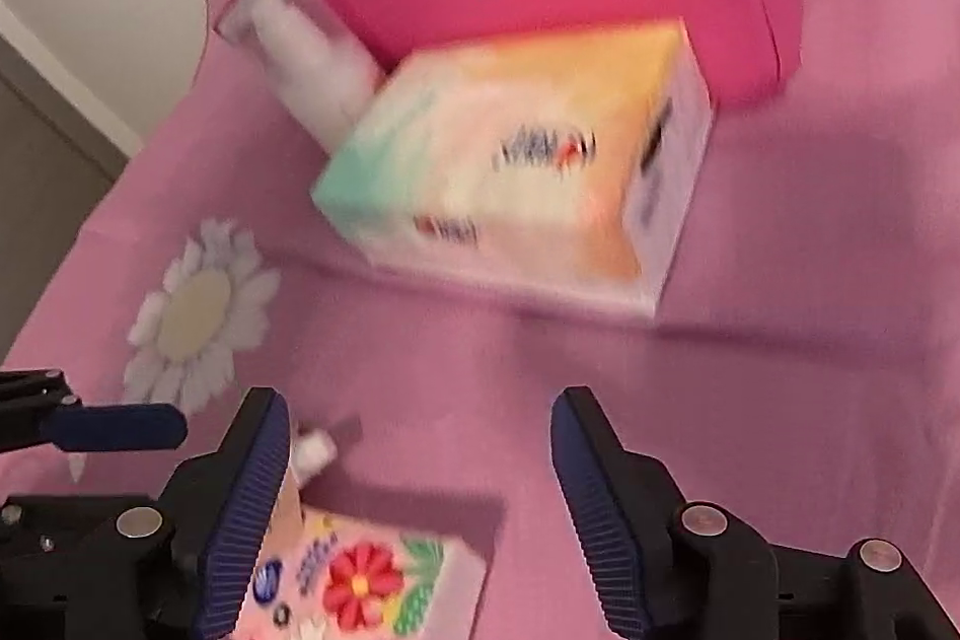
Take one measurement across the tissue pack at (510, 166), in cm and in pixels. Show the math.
Physical span ≈ 9.3 cm
Opposite edges: (486, 286), (537, 33)
Apparent span = √((537 − 486)² + (286 − 33)²) = 258 px
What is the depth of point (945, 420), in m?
0.114
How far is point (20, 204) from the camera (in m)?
1.288
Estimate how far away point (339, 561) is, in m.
0.166
